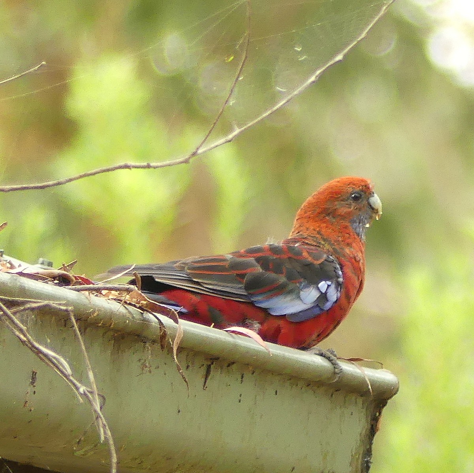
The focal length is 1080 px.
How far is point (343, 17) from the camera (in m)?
0.860
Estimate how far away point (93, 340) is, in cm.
71.8
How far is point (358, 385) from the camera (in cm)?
86.4
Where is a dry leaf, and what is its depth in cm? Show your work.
Location: (249, 334)
Opposite edges: (223, 328), (271, 353)
Size in pixels = √((271 - 223)² + (353 - 328)²) = 54 px
Physical size ≈ 4.0 cm
Distance from the camera = focal length × physical size / size in pixels = 1080 × 4.0 / 54 = 80.0 cm
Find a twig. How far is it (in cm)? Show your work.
Location: (89, 371)
Opposite edges: (70, 309), (103, 441)
Size in pixels = √((103 - 70)² + (441 - 309)²) = 136 px
Physical size ≈ 8.7 cm
Distance from the camera = focal length × physical size / size in pixels = 1080 × 8.7 / 136 = 69.1 cm
